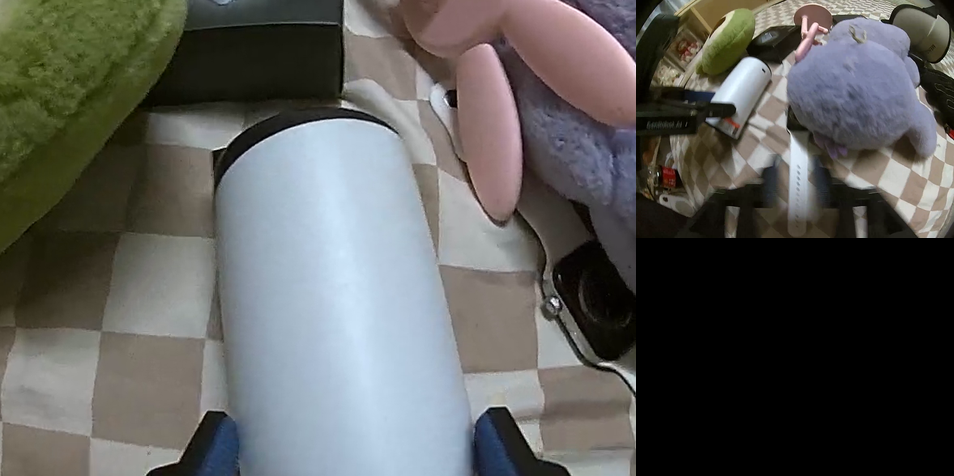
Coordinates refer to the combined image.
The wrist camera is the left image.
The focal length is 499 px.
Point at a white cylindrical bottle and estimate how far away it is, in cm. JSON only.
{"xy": [341, 355], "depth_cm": 11.4}
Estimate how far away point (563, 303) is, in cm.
17.2
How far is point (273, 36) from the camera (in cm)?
15.6
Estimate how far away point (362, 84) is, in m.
0.190
